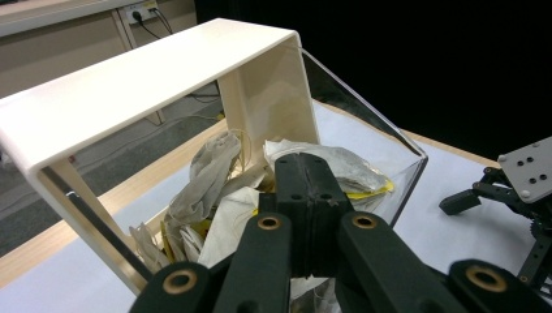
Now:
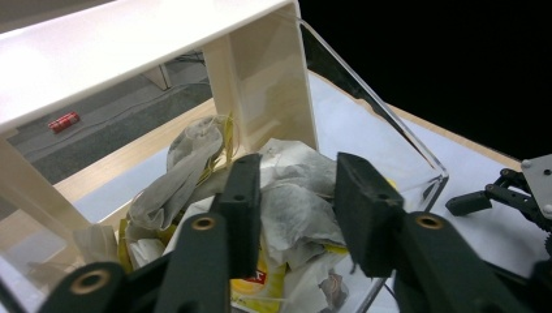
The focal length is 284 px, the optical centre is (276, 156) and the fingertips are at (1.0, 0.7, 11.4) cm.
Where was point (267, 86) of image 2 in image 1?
[270, 105]
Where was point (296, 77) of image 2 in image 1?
[297, 94]
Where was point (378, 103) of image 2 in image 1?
[366, 106]
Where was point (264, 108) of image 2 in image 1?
[268, 124]
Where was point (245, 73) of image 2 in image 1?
[253, 95]
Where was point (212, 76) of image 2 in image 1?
[226, 100]
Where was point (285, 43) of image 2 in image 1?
[288, 67]
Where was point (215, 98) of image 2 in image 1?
[227, 118]
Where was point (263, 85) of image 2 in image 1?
[267, 104]
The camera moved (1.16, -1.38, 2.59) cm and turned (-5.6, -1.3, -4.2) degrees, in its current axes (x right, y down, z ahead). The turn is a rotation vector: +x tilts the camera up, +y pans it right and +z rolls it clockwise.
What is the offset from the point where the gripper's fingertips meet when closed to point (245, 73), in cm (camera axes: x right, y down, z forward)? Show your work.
In image 1: (253, 95)
Lens distortion: small
Without the rotation = (253, 95) rotated by (5.6, 1.3, 4.2) degrees = (265, 64)
Shift in x = 265 − 245 = 20 px
Pixels from centre = 265 − 276 = -11 px
Depth = (focal length × move right − pixels from centre × move ahead) ÷ shift = (284 × 1.16 − (-11) × 2.59) ÷ 20 = (329.44 − (-28.49)) ÷ 20 = 357.93 ÷ 20 = 17.9 cm
Right of the camera = (x − centre x) × depth ÷ focal length = (245 − 276) × 17.9 ÷ 284 = -2.0 cm
Down from the camera = (y − centre y) × depth ÷ focal length = (73 − 156) × 17.9 ÷ 284 = -5.2 cm
From the fingertips = (right, down, depth) − fingertips = (-2.0, -5.2, 17.9) − (1.0, 0.7, 11.4) = (-3.0, -5.9, 6.5) cm
Would the fingertips close on that exact spot? no
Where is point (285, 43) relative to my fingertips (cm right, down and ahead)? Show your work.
In image 1: (288, 67)
Lens distortion: small
Without the rotation = (288, 67) rotated by (5.6, 1.3, 4.2) degrees = (303, 37)
Shift in x = 303 − 285 = 18 px
Pixels from centre = 303 − 276 = 27 px
Depth = (focal length × move right − pixels from centre × move ahead) ÷ shift = (284 × 1.16 − 27 × 2.59) ÷ 18 = (329.44 − 69.93) ÷ 18 = 259.51 ÷ 18 = 14.4 cm
Right of the camera = (x − centre x) × depth ÷ focal length = (285 − 276) × 14.4 ÷ 284 = 0.5 cm
Down from the camera = (y − centre y) × depth ÷ focal length = (43 − 156) × 14.4 ÷ 284 = -5.7 cm
From the fingertips = (right, down, depth) − fingertips = (0.5, -5.7, 14.4) − (1.0, 0.7, 11.4) = (-0.5, -6.4, 3.0) cm
Would the fingertips close on that exact spot? no
